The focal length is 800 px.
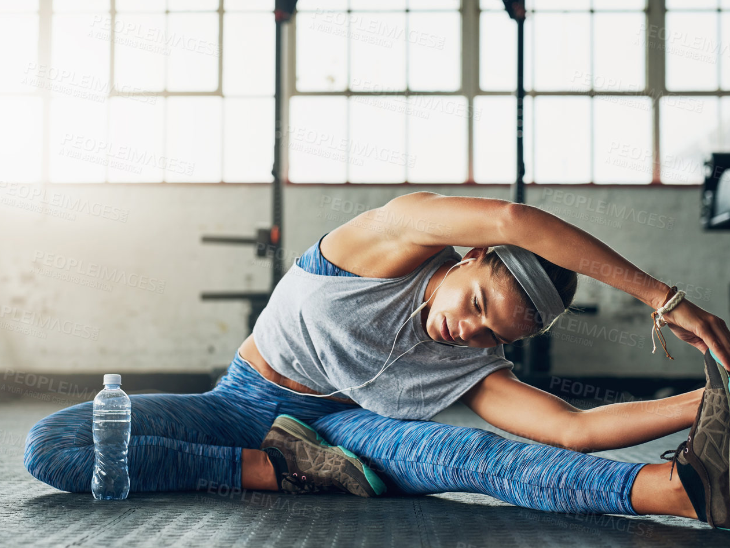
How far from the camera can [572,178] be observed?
16.3 feet

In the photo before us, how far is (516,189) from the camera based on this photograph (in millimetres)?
3307

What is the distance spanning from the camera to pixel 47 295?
468 cm

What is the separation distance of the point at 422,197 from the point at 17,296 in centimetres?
396

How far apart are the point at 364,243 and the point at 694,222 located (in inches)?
155

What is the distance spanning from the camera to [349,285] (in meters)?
1.52

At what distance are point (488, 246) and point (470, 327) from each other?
0.47 ft

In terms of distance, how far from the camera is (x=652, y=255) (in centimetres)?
486

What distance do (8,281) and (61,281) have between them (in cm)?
32

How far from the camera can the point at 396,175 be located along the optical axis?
4.95 meters

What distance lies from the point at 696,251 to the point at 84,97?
12.7 feet

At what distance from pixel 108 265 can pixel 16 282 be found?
21.7 inches

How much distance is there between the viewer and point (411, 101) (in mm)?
4981

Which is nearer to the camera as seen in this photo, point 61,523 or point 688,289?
point 61,523

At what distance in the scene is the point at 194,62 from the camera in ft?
16.3

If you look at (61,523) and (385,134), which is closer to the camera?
(61,523)

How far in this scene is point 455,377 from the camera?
5.28 ft

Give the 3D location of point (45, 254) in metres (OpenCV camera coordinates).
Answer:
(-1.93, -0.12, 4.71)

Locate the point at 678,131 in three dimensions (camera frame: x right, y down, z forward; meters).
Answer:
(1.94, -0.89, 5.04)

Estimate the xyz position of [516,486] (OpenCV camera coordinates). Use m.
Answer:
(0.26, 0.37, 1.40)

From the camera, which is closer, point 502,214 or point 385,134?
point 502,214
